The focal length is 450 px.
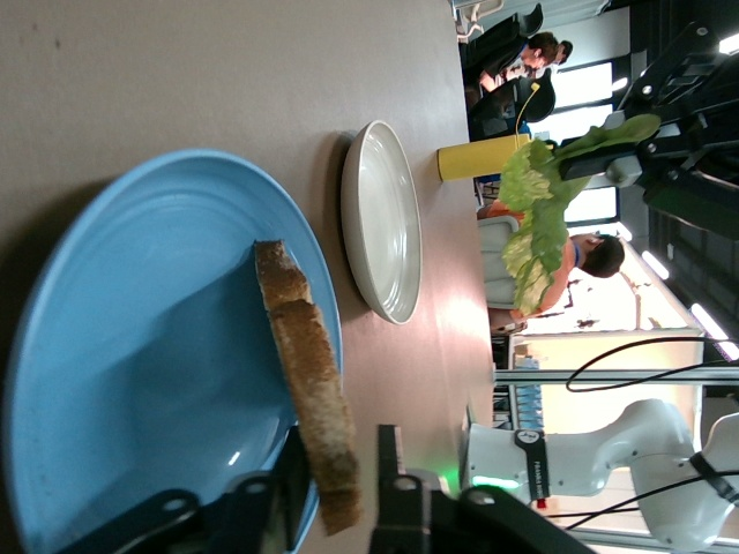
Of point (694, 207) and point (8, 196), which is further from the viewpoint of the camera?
point (694, 207)

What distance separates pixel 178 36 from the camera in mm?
216

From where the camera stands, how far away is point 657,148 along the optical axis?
332 millimetres

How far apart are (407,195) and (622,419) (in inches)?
26.39

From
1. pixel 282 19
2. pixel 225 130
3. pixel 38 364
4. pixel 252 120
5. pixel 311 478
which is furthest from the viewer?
pixel 282 19

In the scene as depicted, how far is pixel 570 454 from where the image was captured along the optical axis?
830 millimetres

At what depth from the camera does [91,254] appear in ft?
0.49

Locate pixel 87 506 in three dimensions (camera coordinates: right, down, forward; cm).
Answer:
(-9.4, 7.4, 14.6)

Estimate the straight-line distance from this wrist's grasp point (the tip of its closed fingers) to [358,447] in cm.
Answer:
23.6

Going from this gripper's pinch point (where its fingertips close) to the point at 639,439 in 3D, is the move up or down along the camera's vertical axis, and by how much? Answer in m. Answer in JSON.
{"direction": "down", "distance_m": 0.231}

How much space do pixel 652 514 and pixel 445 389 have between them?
41.6 centimetres

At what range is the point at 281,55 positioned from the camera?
312mm

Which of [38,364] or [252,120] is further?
[252,120]

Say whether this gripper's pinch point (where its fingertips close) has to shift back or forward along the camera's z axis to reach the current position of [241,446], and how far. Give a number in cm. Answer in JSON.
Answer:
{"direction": "forward", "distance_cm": 6.0}

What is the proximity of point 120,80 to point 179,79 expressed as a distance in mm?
37

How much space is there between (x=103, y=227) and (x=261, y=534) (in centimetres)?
11.7

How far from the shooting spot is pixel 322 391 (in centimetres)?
14.4

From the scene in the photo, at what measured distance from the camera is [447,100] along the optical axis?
3.475 ft

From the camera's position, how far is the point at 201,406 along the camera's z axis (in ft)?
0.66

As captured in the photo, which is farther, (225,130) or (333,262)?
(333,262)

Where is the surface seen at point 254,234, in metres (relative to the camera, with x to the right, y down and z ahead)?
(-0.066, -0.026, 0.250)

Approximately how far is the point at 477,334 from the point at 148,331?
1.14 meters

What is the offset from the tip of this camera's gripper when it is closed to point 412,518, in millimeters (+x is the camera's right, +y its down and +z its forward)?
(19, -9, -64)

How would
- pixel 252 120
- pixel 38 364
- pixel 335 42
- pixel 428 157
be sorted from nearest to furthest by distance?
pixel 38 364
pixel 252 120
pixel 335 42
pixel 428 157

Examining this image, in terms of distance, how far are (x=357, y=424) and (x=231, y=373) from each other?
0.19 metres

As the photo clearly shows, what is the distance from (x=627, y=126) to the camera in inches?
13.37

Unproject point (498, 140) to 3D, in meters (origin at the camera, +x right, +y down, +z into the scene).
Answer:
(0.217, -0.246, 0.774)
